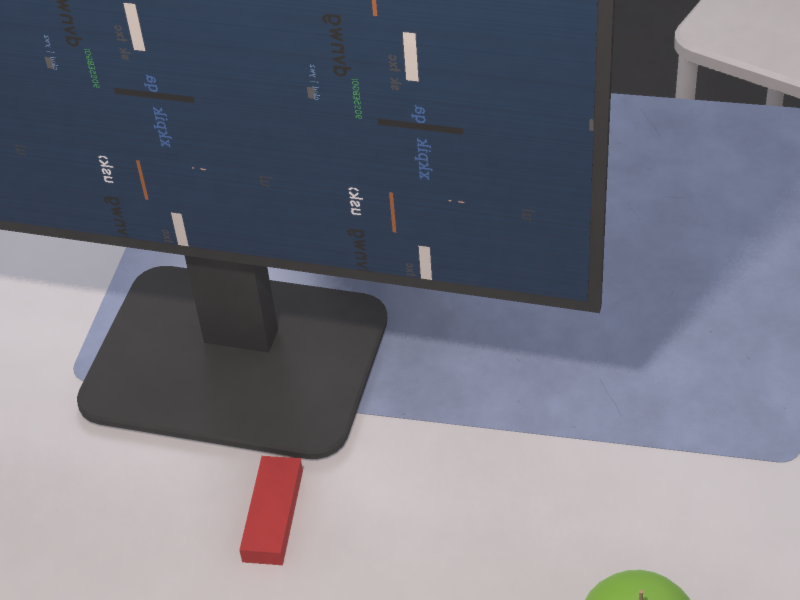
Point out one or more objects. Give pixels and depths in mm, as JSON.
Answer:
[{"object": "monitor", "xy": [301, 182], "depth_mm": 1110}]

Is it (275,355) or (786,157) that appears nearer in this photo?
(275,355)

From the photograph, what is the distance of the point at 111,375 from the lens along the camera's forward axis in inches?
49.85

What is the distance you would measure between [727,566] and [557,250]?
25.3 centimetres

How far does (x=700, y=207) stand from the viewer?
1.371 m

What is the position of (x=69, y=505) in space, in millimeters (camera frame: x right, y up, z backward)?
(-247, -153, -1194)

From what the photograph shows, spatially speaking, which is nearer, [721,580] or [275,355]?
[721,580]

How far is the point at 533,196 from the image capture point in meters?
1.065

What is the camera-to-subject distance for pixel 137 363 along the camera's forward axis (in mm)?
1273

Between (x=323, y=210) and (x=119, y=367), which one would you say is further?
(x=119, y=367)

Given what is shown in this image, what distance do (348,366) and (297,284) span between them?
0.102 meters

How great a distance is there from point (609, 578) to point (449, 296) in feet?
1.118

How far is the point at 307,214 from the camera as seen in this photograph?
113.2 centimetres

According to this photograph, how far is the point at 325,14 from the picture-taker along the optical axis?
0.997 metres

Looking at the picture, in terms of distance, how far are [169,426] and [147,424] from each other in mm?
18

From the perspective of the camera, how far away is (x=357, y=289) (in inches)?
52.31

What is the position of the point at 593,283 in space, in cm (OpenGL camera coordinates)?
(13.4, 1.1, -111.1)

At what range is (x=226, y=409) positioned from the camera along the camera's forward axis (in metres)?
1.235
